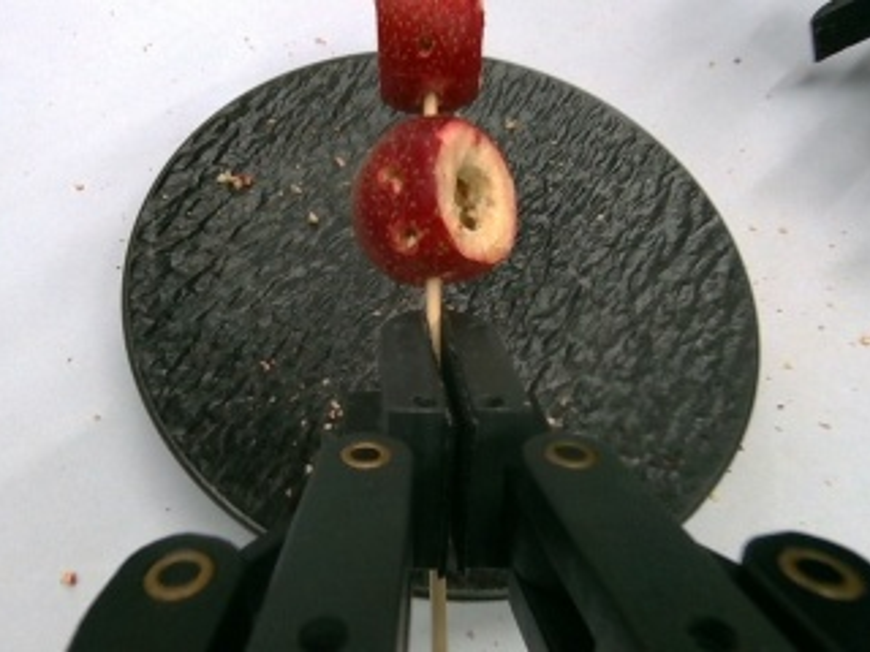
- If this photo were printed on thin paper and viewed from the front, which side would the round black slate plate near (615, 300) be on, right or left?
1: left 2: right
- 2
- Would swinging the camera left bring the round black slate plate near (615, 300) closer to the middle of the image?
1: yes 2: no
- 2
